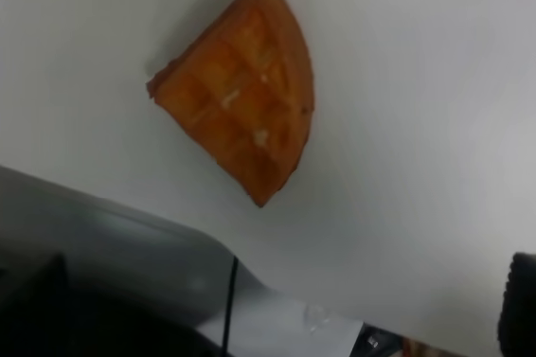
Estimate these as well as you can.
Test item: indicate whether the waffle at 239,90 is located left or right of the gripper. Left
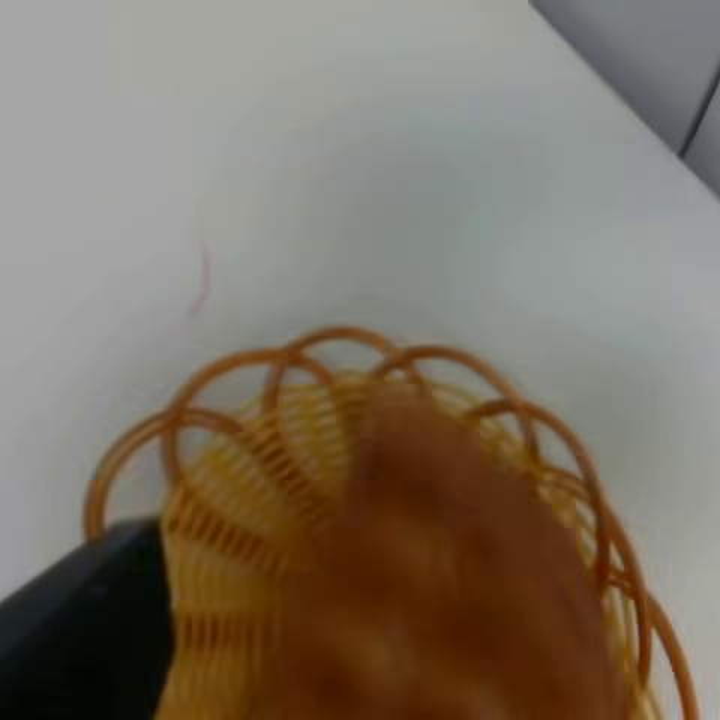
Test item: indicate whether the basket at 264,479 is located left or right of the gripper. Left
